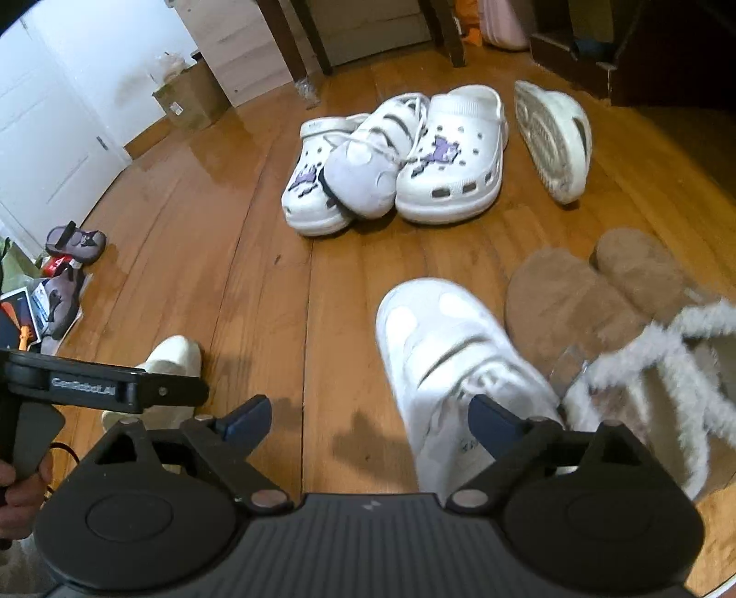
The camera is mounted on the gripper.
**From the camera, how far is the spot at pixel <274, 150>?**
Along the camera's viewing axis, the spot at pixel <274, 150> is 70.2 centimetres out.

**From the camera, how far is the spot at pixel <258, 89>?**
Along the camera's viewing axis, the spot at pixel <258, 89> is 113.1 centimetres out.

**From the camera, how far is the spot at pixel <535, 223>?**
Along the camera's viewing axis, the spot at pixel <535, 223> is 34.4 centimetres out.

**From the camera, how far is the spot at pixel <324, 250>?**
Along the camera's viewing axis, the spot at pixel <324, 250> is 42.8 centimetres out.

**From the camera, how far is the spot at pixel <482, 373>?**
Along the camera's viewing axis, the spot at pixel <482, 373> is 17.9 centimetres out.

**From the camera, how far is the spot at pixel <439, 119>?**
Along the camera's viewing axis, the spot at pixel <439, 119> is 35.4 centimetres out.

